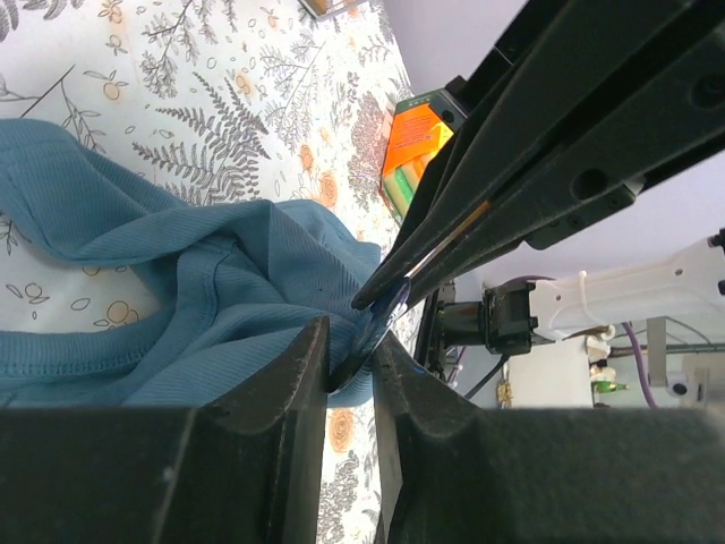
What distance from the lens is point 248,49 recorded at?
316 millimetres

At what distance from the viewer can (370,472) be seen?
412 millimetres

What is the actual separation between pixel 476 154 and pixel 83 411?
12.3 cm

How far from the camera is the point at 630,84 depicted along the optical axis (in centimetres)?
11.5

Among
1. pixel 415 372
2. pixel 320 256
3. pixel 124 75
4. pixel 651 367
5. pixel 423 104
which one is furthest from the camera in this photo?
pixel 651 367

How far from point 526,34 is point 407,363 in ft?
0.357

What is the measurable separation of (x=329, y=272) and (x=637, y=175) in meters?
0.122

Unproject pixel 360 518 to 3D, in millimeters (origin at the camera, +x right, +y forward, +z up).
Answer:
(6, 387, -213)

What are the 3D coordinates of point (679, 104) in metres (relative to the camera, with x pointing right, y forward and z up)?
(0.079, 0.107, 0.042)

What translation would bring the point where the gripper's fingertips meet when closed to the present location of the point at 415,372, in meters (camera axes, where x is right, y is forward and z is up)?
(0.015, -0.053, -0.003)

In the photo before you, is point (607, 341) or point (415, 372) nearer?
point (415, 372)

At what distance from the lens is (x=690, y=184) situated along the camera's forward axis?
659 millimetres

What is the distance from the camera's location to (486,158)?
0.429 ft

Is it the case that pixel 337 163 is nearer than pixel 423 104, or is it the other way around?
pixel 337 163

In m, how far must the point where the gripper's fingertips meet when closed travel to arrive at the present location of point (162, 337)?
0.106

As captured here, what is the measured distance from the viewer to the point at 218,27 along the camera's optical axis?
0.947 feet

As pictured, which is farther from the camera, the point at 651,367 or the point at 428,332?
the point at 651,367

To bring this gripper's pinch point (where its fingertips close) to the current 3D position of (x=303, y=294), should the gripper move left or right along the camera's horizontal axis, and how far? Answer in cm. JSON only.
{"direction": "left", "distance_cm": 2.1}

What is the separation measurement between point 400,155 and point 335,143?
0.384 ft

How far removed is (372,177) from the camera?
0.485 meters

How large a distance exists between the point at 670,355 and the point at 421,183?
96.5cm

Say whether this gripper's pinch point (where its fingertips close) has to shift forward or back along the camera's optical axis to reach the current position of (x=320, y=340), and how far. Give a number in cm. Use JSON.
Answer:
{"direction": "back", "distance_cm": 2.7}

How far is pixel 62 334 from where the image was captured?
7.19 inches

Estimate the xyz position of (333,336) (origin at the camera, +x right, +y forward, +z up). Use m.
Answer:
(-0.007, 0.155, -0.021)

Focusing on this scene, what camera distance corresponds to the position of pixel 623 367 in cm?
270.5

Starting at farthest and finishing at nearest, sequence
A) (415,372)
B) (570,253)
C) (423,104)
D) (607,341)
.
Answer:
(607,341)
(570,253)
(423,104)
(415,372)

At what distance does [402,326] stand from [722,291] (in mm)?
302
